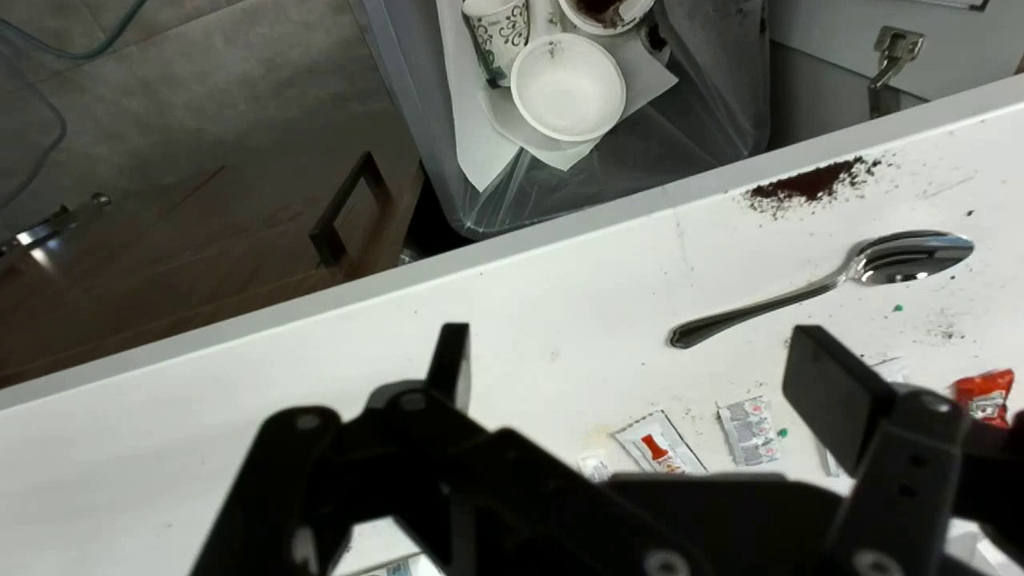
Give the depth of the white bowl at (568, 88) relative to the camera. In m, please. Approximately 0.80 m.
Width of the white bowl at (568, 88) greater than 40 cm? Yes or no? No
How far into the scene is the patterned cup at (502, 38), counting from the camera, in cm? Approximately 78 cm.
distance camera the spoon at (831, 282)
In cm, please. It's 39 cm away.
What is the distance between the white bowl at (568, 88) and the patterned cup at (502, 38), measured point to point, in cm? Around 11 cm.
